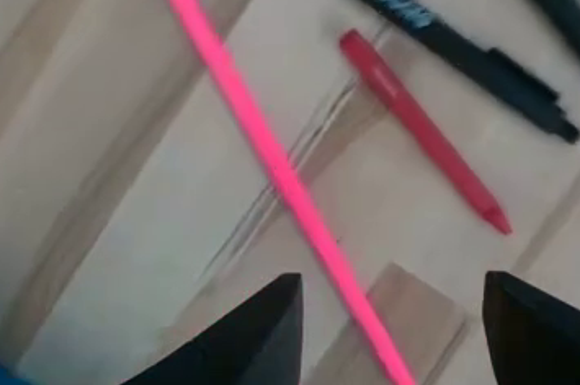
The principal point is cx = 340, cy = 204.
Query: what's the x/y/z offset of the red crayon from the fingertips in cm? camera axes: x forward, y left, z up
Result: (6.4, 0.1, 6.1)
